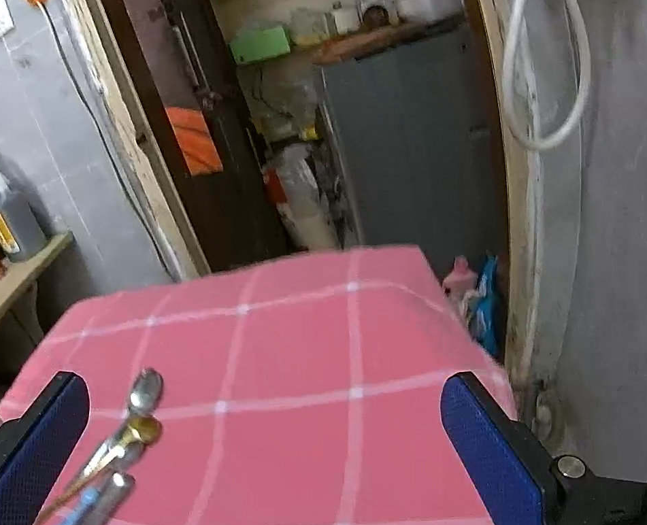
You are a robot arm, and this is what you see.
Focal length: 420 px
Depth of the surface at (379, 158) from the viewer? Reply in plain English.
By my estimate, the surface at (379, 158) is 1.09 m from the camera.
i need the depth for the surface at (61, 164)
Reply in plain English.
The depth of the surface at (61, 164) is 0.71 m.
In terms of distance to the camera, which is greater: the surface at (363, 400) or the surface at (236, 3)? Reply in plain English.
Between the surface at (363, 400) and the surface at (236, 3), the greater distance from the camera belongs to the surface at (236, 3).
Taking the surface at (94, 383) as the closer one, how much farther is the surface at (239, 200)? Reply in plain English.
The offset in depth of the surface at (239, 200) relative to the surface at (94, 383) is 1.22 m.
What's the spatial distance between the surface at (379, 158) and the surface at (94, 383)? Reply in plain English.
Measured in 3D, the distance from the surface at (379, 158) to the surface at (94, 383) is 0.91 m.
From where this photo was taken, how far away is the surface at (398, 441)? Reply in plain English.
From the viewpoint of this photo, the surface at (398, 441) is 0.24 m away.
